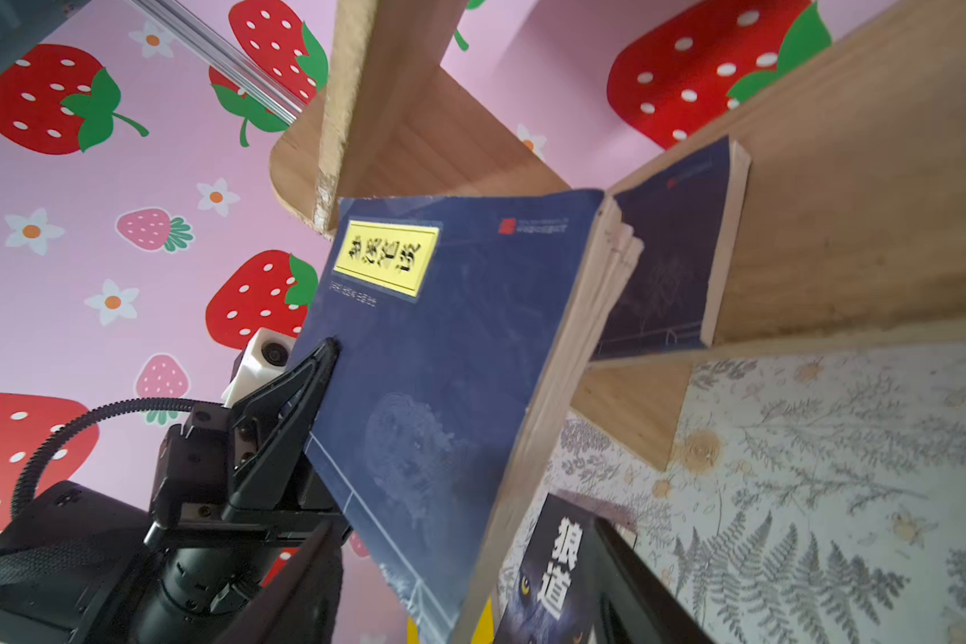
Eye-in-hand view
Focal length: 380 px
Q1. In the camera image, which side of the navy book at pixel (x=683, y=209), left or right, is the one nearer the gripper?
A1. Left

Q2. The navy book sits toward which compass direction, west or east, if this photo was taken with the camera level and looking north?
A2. East

